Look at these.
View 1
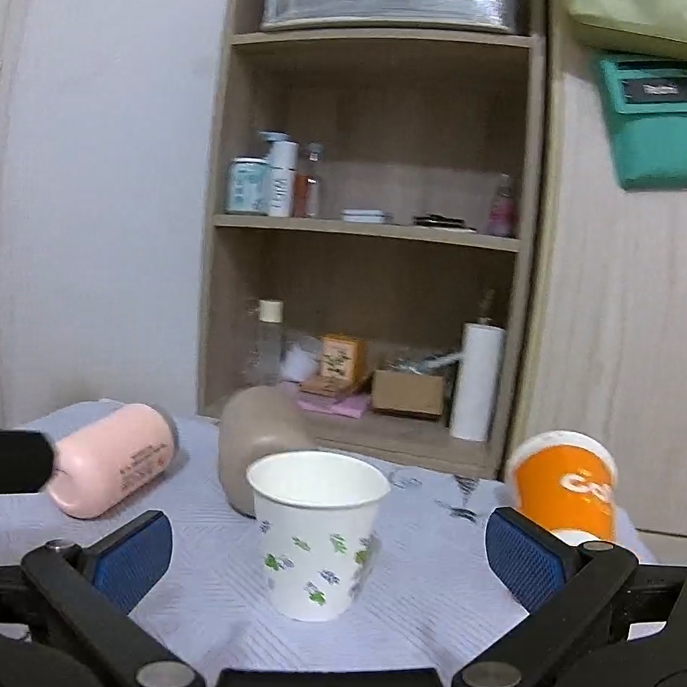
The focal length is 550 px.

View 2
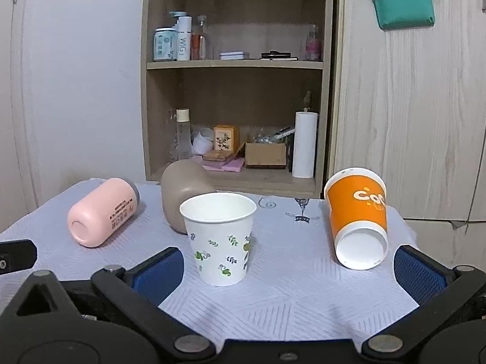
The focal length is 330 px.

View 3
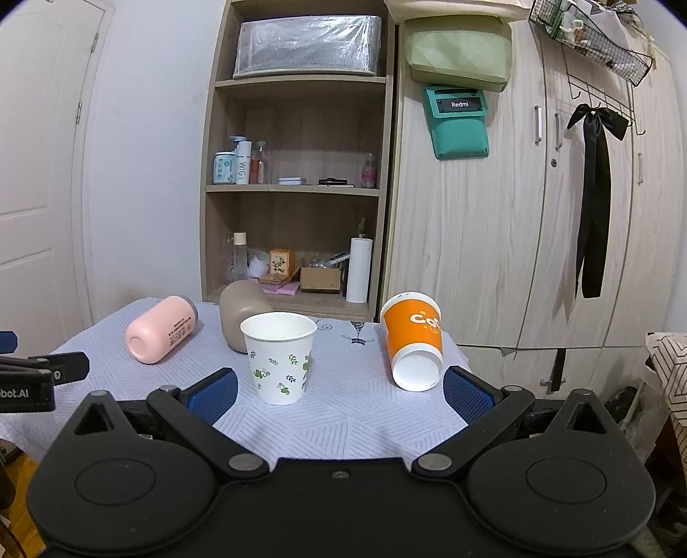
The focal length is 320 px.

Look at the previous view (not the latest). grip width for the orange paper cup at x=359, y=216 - 7 centimetres.
